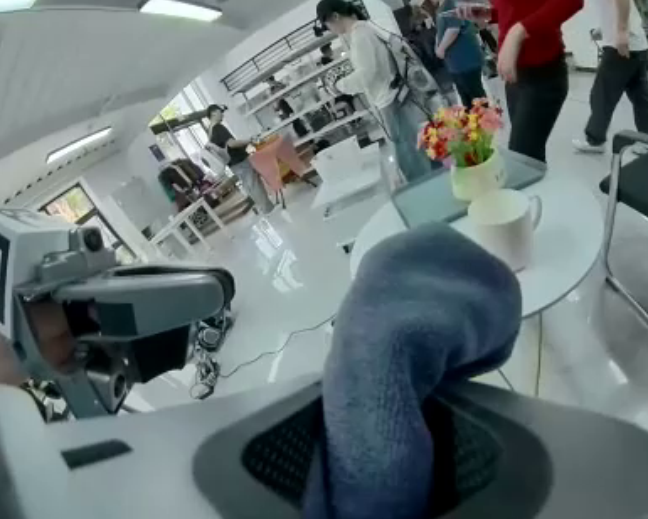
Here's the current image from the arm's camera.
(1) How far off is the mug at pixel (504, 226) from the point at (261, 353)? Use m. A rough figure will do. Leave out the unit.
Solution: 1.5
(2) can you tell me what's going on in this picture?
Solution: a tilted view of a busy white room shows a blue-grey cloth-covered shape in front of a round table with a mug, a tray and a pot of colourful flowers, with robotic equipment on the left and people standing in the background.
(3) What's the distance to the point at (591, 258) from the camera position? Use m. A rough figure will do. Leave out the unit.
Solution: 0.2
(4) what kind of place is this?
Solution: it's a bright indoor room with a shiny pale floor, white walls and some tables and shelves.
(5) Is the mug at pixel (504, 226) nearer the camera than the point at (276, 256), or is it the reverse?
Solution: mug at pixel (504, 226)
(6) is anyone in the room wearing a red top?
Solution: yes, one person is
(7) Out of the point at (551, 327) and the point at (297, 39), which one is the farther away?
Solution: point at (297, 39)
